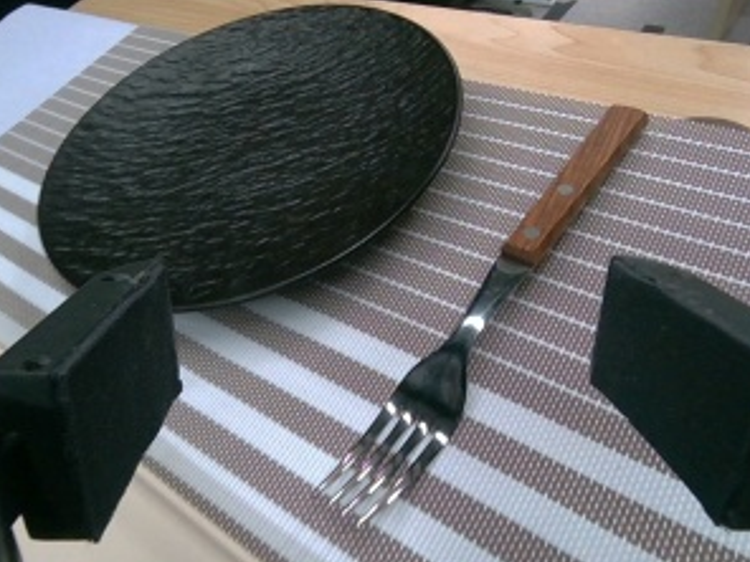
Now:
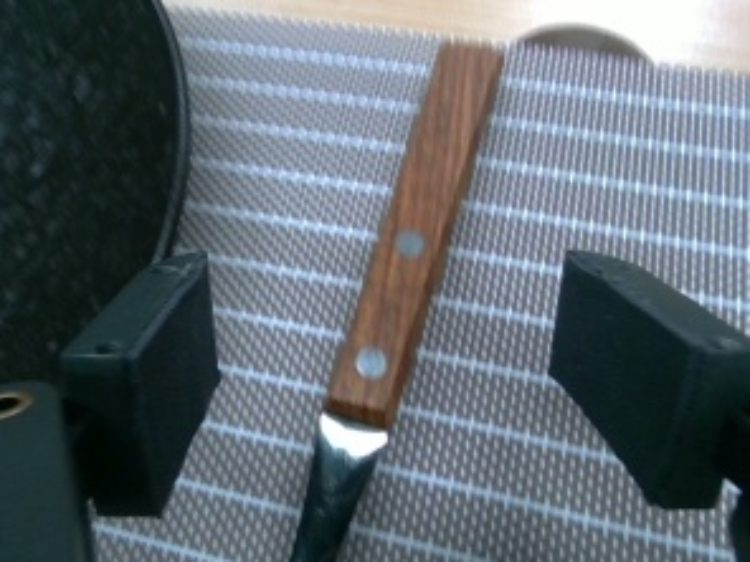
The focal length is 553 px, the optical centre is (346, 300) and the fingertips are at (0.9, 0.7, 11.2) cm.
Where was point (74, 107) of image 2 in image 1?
[395, 110]
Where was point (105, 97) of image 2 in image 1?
[415, 106]
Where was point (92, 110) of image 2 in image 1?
[406, 112]
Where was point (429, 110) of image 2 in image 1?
[593, 134]
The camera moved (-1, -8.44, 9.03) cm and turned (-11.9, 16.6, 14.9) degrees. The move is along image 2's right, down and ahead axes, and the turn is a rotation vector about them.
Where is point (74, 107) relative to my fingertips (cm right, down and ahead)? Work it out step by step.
Match in image 1: (395, 110)
Lens distortion: small
With the camera's turn undone = (395, 110) rotated by (11.9, -16.6, -14.9) degrees = (156, -24)
Disparity in y = -24 - 107 = -131 px
Pixels from centre = -24 - 300 = -324 px
Depth = (focal length × move down - pixels from centre × move ahead) / disparity = (553 × (-8.44) - (-324) × 9.03) / (-131) = (-4667.32 - (-2925.72)) / (-131) = -1741.6 / (-131) = 13.3 cm
Right of the camera = (x - centre x) × depth / focal length = (74 - 346) × 13.3 / 553 = -6.5 cm
Down from the camera = (y - centre y) × depth / focal length = (107 - 300) × 13.3 / 553 = -4.6 cm
From the fingertips = (right, down, depth) - fingertips = (-6.5, -4.6, 13.3) - (0.9, 0.7, 11.2) = (-7.4, -5.3, 2.1) cm
Would the fingertips close on that exact spot? no
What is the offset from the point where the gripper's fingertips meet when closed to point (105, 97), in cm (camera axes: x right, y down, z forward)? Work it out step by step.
Match in image 1: (415, 106)
Lens distortion: small
With the camera's turn undone = (415, 106) rotated by (11.9, -16.6, -14.9) degrees = (178, -31)
Disparity in y = -31 - 97 = -128 px
Pixels from centre = -31 - 300 = -331 px
Depth = (focal length × move down - pixels from centre × move ahead) / disparity = (553 × (-8.44) - (-331) × 9.03) / (-128) = (-4667.32 - (-2988.93)) / (-128) = -1678.39 / (-128) = 13.1 cm
Right of the camera = (x - centre x) × depth / focal length = (105 - 346) × 13.1 / 553 = -5.7 cm
Down from the camera = (y - centre y) × depth / focal length = (97 - 300) × 13.1 / 553 = -4.8 cm
From the fingertips = (right, down, depth) - fingertips = (-5.7, -4.8, 13.1) - (0.9, 0.7, 11.2) = (-6.6, -5.5, 1.9) cm
Would the fingertips close on that exact spot? no
